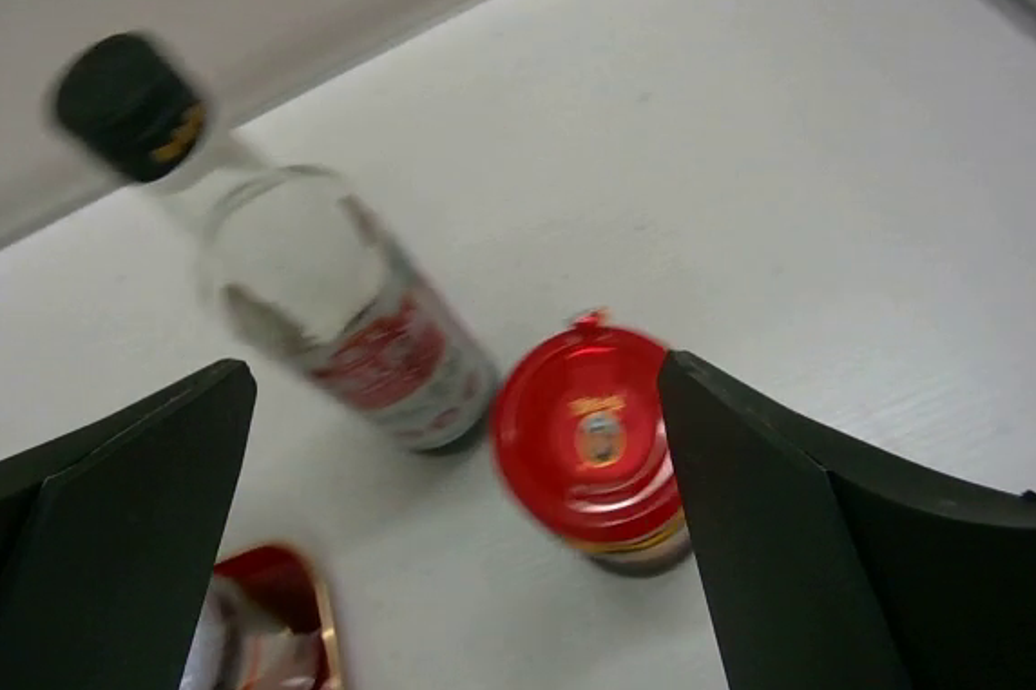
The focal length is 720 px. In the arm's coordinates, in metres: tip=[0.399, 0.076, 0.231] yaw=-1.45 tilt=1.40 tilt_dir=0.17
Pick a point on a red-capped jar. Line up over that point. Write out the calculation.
Red-capped jar: at (593, 439)
Going straight down, the gripper lands at: (536, 461)
Error right in the image ≈ 0.017 m
Error up in the image ≈ 0.006 m
Image right, in the arm's axes = (cos(yaw), sin(yaw)) = (cos(-1.45), sin(-1.45)) = (0.121, -0.993)
Image up, in the arm's axes = (-sin(yaw), cos(yaw)) = (0.993, 0.121)
Move = error right × image right + error up × image up = 0.017 × (0.121, -0.993) + 0.006 × (0.993, 0.121) = (0.008, -0.016) m
New position = tip + move = (0.399, 0.076) + (0.008, -0.016) = (0.407, 0.060) m
Distance to move = √(0.008² + (-0.016)²) = 0.018 m
Lined up to begin with (within 0.02 m)? 0.018 < 0.02, so yes
